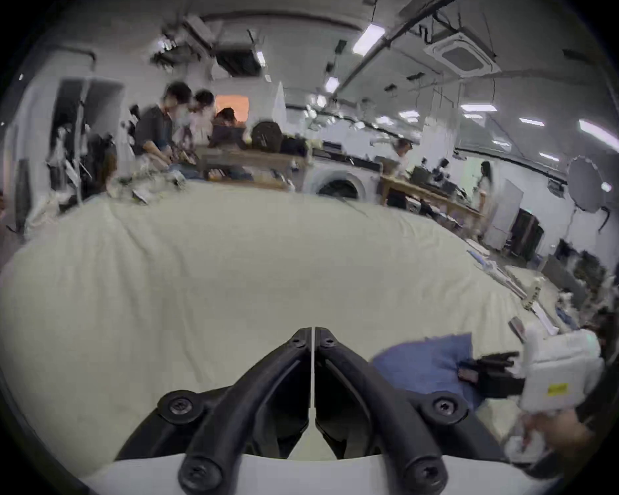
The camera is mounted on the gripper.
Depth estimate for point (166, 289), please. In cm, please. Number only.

22.2

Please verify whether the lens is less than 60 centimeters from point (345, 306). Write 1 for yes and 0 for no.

1

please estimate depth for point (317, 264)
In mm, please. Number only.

369

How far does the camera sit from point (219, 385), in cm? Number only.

14.0

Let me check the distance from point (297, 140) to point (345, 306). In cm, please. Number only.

134.7

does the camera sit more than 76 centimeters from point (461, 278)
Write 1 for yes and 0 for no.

0

